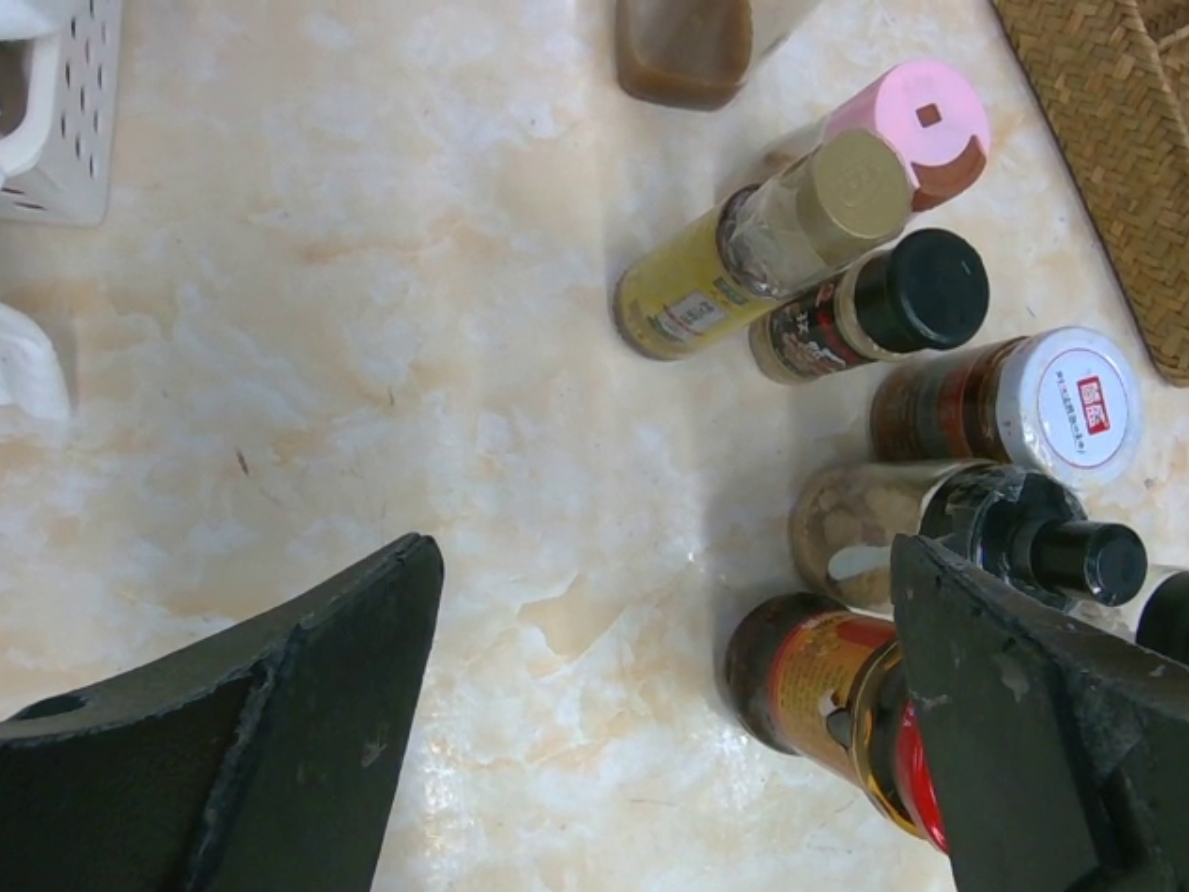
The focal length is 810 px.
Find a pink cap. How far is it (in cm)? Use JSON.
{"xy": [915, 104], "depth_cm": 26.5}
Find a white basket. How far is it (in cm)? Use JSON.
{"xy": [53, 154], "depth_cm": 21.7}
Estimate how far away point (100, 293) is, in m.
0.275
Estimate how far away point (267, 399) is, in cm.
29.2
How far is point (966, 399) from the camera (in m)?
0.313
